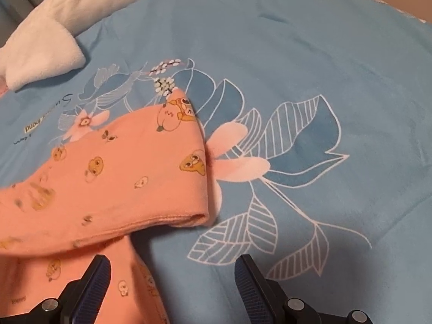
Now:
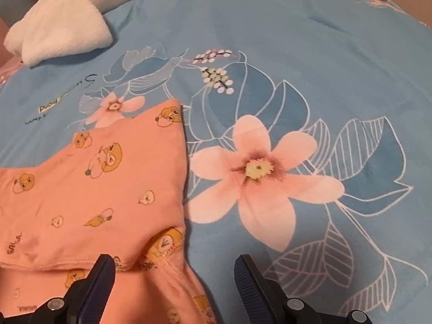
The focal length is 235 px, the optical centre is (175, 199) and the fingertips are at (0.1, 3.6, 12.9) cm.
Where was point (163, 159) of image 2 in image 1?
[119, 162]
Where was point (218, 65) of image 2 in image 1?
[168, 74]
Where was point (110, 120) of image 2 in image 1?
[81, 134]
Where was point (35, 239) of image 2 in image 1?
[24, 243]
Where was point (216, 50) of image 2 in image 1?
[167, 60]
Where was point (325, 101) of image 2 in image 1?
[262, 91]
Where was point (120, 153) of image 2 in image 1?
[88, 162]
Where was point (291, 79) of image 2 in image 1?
[232, 77]
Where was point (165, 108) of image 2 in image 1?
[124, 119]
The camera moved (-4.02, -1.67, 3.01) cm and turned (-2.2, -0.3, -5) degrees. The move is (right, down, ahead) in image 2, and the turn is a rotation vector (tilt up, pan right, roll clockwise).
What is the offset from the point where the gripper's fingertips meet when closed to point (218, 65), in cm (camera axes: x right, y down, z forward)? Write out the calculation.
Same point in image 1: (168, 74)
Lens distortion: too large to triangulate
Estimated depth ≈ 22.4 cm
Right of the camera ≈ 4.7 cm
Down from the camera ≈ -14.7 cm
From the fingertips = (right, down, depth) - fingertips = (4.7, -14.7, 22.4) - (0.1, 3.6, 12.9) = (4.6, -18.3, 9.5) cm
Would the fingertips close on that exact spot? no
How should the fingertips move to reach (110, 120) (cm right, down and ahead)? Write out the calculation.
Same point in image 1: (81, 134)
Lens distortion: too large to triangulate
Estimated depth ≈ 26.0 cm
Right of the camera ≈ -7.6 cm
Down from the camera ≈ -9.3 cm
From the fingertips = (right, down, depth) - fingertips = (-7.6, -9.3, 26.0) - (0.1, 3.6, 12.9) = (-7.7, -12.9, 13.1) cm
Would the fingertips close on that exact spot? no
